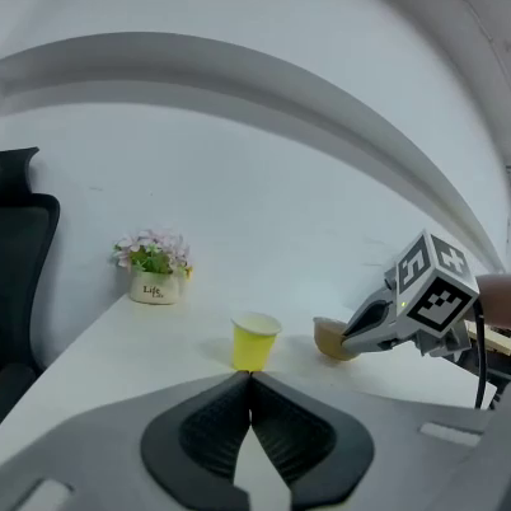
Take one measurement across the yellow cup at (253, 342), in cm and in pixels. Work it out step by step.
Physical size ≈ 5.7 cm
Endpoints: (233, 342), (273, 342)
Size in pixels = 273 − 233 = 40 px
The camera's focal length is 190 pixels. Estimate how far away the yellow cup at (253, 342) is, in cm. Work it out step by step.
Distance from the camera = focal length × physical size ÷ size in pixels = 190 × 5.7 ÷ 40 = 27.1 cm
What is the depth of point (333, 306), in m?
0.709
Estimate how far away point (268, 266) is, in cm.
64.0
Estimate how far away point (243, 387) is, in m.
0.097
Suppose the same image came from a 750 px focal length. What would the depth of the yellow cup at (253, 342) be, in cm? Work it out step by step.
Distance from the camera = focal length × physical size ÷ size in pixels = 750 × 5.7 ÷ 40 = 106.9 cm
